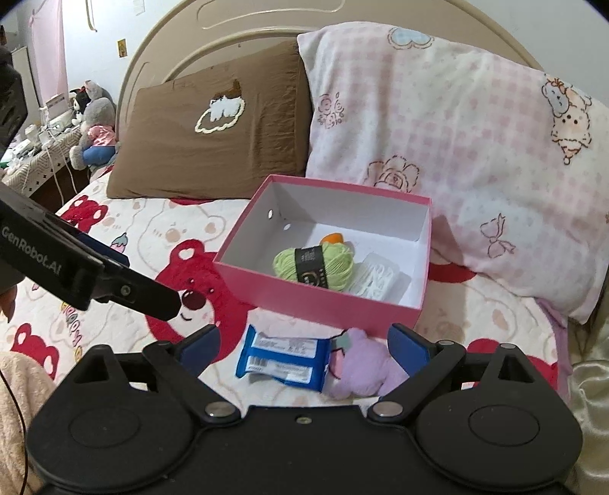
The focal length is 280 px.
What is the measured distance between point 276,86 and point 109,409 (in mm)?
586

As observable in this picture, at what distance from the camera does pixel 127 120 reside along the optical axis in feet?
2.996

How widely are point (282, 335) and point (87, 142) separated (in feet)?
4.178

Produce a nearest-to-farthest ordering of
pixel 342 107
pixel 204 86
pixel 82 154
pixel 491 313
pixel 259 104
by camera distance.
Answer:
pixel 491 313 < pixel 342 107 < pixel 259 104 < pixel 204 86 < pixel 82 154

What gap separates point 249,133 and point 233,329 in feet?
1.260

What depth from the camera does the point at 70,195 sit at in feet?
3.393

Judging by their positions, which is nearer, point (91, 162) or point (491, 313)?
point (491, 313)

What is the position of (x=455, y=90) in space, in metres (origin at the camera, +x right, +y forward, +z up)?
(0.235, 0.335, 0.267)

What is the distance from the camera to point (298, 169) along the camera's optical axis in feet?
1.876

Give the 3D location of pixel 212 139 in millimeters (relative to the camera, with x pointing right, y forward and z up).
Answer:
(-203, 571, 275)

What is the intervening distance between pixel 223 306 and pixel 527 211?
0.528 meters

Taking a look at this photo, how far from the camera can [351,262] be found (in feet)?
1.355

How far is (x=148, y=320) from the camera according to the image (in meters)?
0.444

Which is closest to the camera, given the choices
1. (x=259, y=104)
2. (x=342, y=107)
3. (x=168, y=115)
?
(x=342, y=107)

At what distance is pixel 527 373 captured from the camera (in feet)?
0.205

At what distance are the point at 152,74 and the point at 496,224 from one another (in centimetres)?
104.0

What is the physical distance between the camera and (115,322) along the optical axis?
44.2cm

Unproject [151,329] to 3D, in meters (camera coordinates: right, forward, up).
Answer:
(-0.263, 0.432, -0.115)

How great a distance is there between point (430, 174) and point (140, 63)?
3.182 feet

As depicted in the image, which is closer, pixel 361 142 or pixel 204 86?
pixel 361 142

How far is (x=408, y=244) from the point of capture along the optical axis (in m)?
0.496

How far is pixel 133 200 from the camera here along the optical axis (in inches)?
27.37

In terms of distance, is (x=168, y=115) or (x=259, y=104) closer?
(x=259, y=104)
